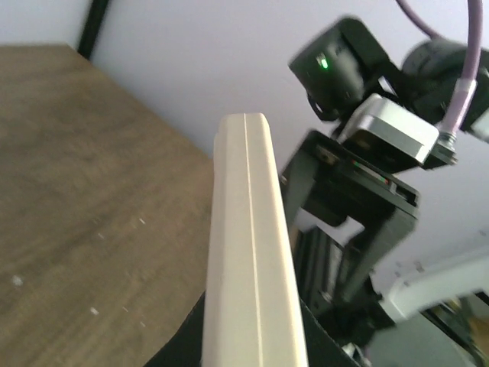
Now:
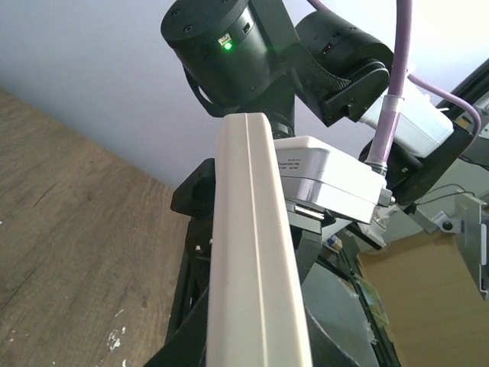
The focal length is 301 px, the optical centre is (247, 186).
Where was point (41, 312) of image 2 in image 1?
[165, 305]
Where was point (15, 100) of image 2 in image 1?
[160, 122]
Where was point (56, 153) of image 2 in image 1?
[185, 168]
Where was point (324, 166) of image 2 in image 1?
moved
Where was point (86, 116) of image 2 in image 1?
[211, 138]
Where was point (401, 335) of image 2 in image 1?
out of view
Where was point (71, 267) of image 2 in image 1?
[190, 271]
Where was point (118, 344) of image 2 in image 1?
hidden
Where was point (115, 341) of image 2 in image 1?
hidden
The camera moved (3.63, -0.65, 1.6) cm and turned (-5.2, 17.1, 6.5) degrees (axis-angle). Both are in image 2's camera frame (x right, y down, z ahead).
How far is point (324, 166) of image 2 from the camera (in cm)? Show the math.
In image 1: it moved, so can't triangulate
Estimated depth ≈ 12.9 cm
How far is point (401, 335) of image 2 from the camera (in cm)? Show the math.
In image 1: out of view, so can't triangulate
Estimated depth ≈ 269.3 cm
